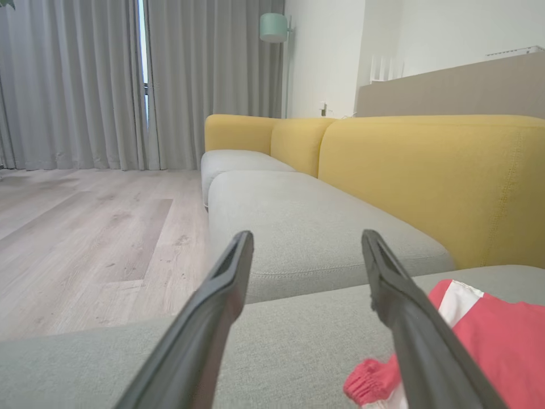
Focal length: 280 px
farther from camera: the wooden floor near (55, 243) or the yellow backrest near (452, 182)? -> The wooden floor, by depth.
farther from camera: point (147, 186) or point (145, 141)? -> Point (145, 141) is further away.
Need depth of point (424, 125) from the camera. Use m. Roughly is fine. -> The depth is 0.9m.
